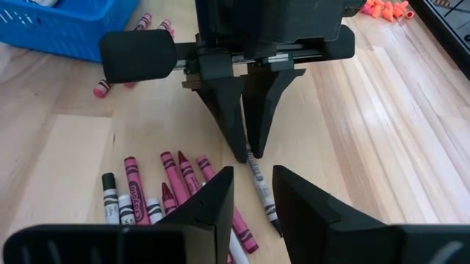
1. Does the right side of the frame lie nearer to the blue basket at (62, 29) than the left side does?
no
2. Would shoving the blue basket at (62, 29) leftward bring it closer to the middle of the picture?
no
